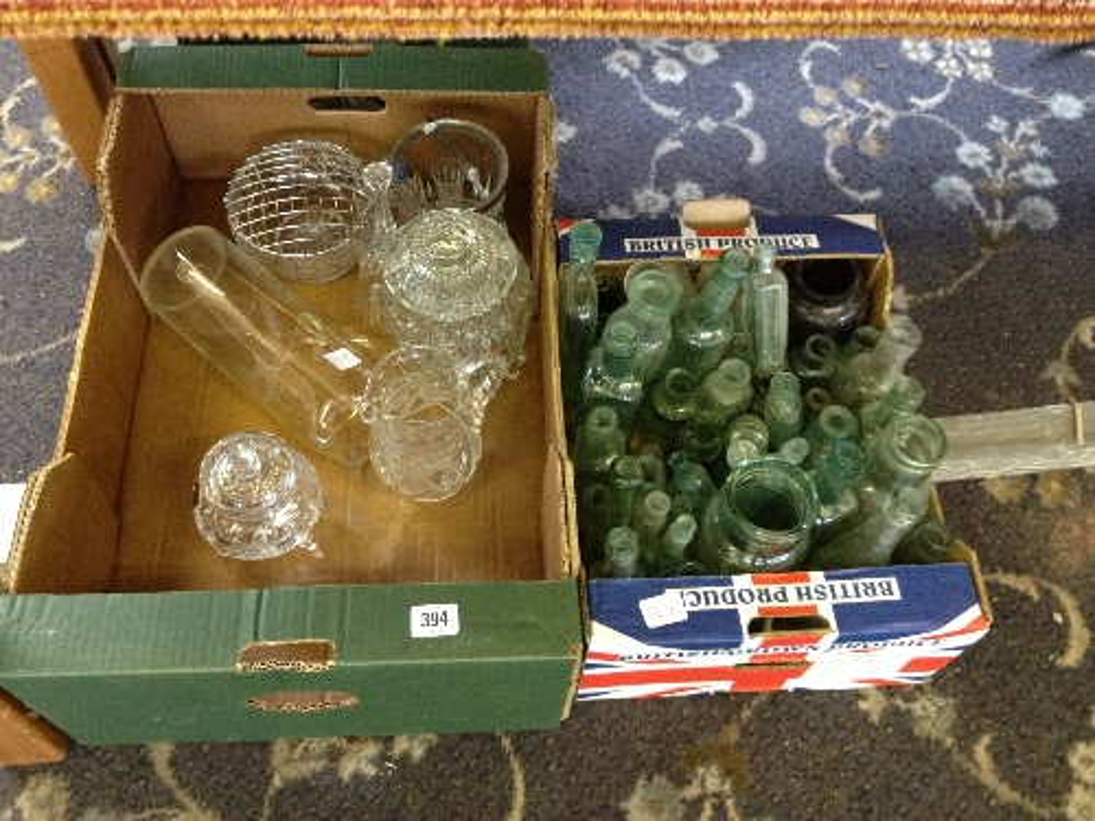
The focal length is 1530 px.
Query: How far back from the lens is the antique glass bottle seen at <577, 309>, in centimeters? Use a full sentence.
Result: The camera is separated from the antique glass bottle seen at <577, 309> by 134.8 cm.
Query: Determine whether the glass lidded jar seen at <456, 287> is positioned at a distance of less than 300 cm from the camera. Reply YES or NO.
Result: YES
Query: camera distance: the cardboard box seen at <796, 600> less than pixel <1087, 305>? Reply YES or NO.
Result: YES
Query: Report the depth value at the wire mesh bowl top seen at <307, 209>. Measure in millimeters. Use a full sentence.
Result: In camera coordinates, the wire mesh bowl top seen at <307, 209> has a depth of 1463 mm.
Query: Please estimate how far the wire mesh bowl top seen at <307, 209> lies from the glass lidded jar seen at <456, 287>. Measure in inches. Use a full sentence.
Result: In the real scene, the wire mesh bowl top seen at <307, 209> and the glass lidded jar seen at <456, 287> are separated by 8.4 in, point to point.
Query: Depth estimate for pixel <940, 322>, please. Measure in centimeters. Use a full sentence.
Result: Measured from the camera, pixel <940, 322> is 164.4 cm away.
